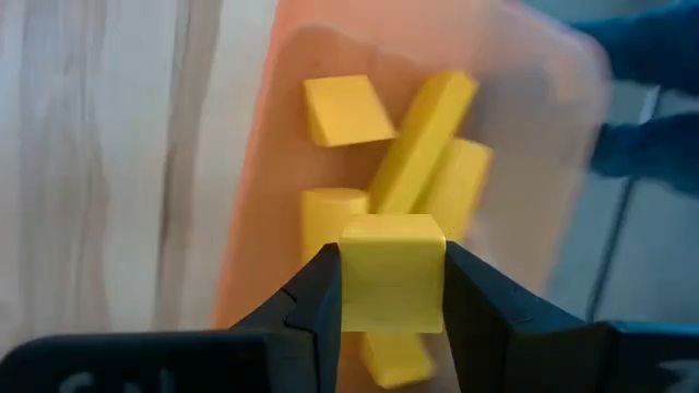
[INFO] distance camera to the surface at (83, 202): 14.7 centimeters.
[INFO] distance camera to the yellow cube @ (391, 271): 9.4 centimeters.
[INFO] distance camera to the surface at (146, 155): 15.1 centimeters.
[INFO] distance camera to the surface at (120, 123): 14.6 centimeters.
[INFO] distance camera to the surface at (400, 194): 16.3 centimeters.
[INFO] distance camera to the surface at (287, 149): 16.8 centimeters.
